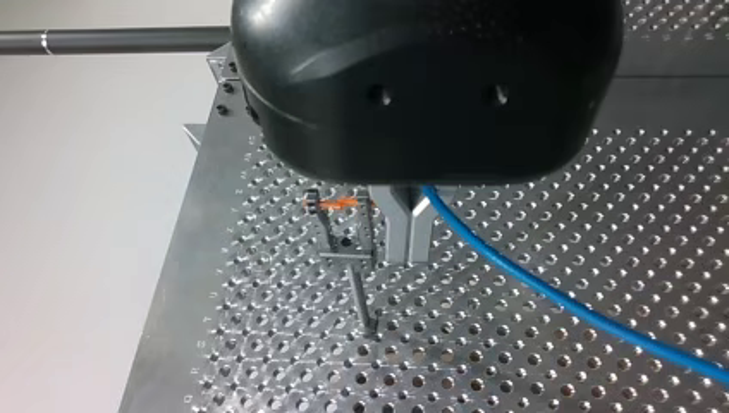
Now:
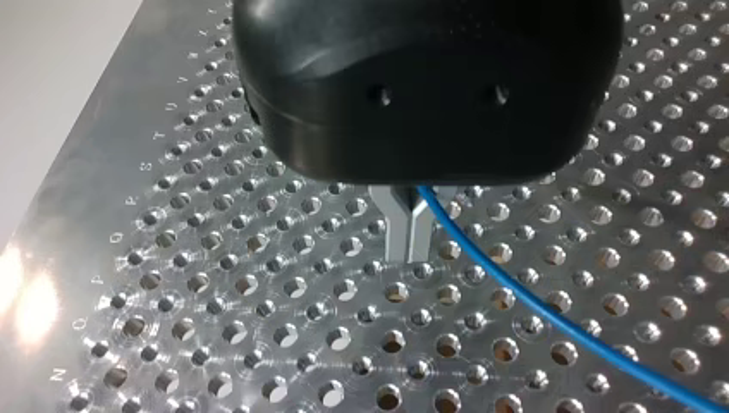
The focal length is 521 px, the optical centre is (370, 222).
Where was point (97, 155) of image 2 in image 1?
[168, 334]
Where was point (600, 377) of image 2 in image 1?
out of view
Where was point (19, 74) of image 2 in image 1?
[98, 248]
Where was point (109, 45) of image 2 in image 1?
[161, 225]
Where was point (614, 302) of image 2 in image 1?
out of view
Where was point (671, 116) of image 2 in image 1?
[528, 309]
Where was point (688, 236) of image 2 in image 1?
[525, 400]
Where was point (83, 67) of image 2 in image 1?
[145, 246]
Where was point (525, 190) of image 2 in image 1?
[434, 365]
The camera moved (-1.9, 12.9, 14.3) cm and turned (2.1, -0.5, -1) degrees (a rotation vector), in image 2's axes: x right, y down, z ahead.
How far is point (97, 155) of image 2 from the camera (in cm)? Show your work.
In image 1: (168, 334)
Lens distortion: small
Without the rotation = (168, 334) rotated by (-2.1, 0.5, 1) degrees = (169, 350)
Disparity in y = 350 - 155 = 195 px
Pixels from centre = 350 - 222 = 128 px
Depth = (focal length × move down - pixels from centre × move ahead) / disparity = (521 × 12.9 - 128 × 14.3) / 195 = (6720.9 - 1830.4) / 195 = 4890.5 / 195 = 25.1 cm
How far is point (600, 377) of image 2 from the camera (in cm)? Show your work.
In image 1: out of view, so can't triangulate
Depth by eye ≈ 17.9 cm
